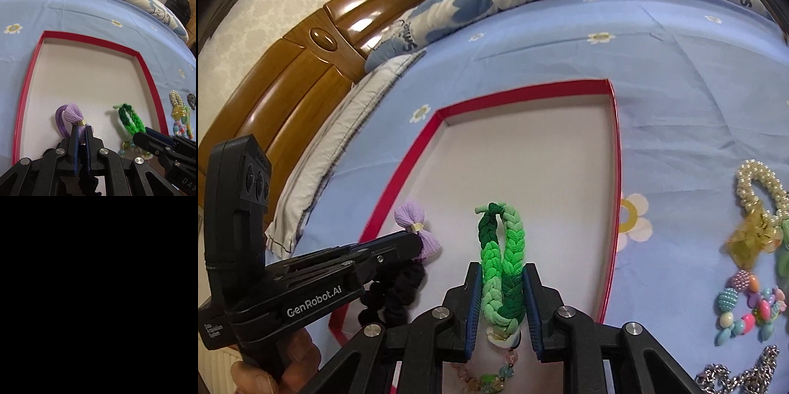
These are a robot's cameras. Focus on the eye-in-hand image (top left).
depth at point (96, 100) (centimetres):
16.8
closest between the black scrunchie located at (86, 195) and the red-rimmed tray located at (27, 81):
black scrunchie
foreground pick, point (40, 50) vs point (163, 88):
point (40, 50)
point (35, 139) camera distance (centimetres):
11.1
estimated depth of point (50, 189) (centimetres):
4.1
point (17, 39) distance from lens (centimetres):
16.3
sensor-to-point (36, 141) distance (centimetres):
11.0
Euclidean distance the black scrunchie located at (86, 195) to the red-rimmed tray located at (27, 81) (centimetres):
15.1
